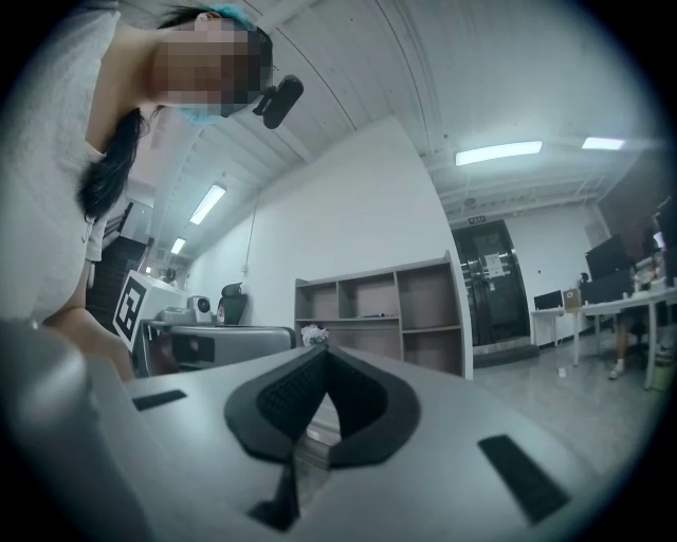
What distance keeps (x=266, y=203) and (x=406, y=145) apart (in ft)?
5.52

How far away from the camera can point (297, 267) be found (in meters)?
1.28

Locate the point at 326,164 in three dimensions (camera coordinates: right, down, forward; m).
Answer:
(-0.106, -1.054, 1.448)

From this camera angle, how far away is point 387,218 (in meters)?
0.98

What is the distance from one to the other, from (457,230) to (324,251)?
3.38 meters

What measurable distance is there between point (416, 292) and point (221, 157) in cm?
246.2

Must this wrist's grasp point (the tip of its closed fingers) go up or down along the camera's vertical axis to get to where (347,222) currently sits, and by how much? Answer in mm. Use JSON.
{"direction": "up", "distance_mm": 387}

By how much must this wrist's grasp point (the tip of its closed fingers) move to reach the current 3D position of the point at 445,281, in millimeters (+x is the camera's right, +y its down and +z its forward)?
(550, 7, 600)

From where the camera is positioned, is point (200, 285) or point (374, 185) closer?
point (374, 185)

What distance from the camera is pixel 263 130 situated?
1.31 metres

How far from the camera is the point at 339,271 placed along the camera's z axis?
3.502 feet

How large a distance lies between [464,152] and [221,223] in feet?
12.64

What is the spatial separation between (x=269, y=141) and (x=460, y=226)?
3.65 m

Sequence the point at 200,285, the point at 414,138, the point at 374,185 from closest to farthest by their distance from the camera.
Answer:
1. the point at 374,185
2. the point at 414,138
3. the point at 200,285

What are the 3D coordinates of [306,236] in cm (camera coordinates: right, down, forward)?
(-25.7, -27.1, 131.2)

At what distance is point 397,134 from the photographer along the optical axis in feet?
3.62

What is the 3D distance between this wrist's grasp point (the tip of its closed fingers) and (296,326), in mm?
934

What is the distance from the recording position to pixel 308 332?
0.71m

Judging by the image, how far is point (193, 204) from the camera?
206.7cm

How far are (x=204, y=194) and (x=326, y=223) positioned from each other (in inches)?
88.01

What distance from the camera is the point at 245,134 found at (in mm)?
1305

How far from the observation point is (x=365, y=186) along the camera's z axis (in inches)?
44.34

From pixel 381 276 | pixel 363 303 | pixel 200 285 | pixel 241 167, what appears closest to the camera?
pixel 381 276

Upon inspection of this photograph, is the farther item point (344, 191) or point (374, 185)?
point (344, 191)

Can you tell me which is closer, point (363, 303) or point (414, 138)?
point (363, 303)

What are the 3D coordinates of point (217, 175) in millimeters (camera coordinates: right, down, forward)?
(-1623, -1275, 1691)

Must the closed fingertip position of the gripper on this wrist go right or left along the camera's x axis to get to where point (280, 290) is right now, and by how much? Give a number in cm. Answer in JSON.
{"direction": "left", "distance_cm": 47.2}
